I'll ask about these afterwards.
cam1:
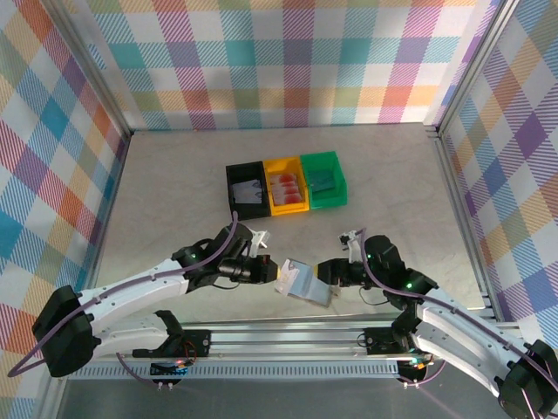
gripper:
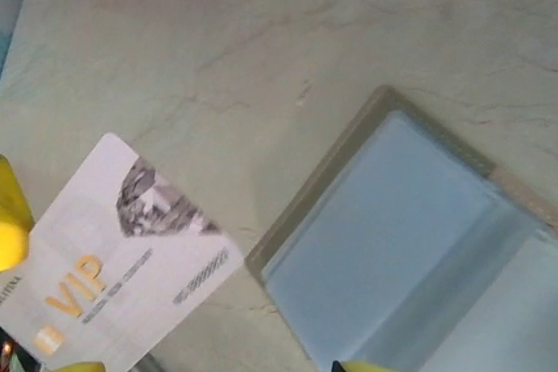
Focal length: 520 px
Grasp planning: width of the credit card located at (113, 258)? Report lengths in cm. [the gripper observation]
5.3
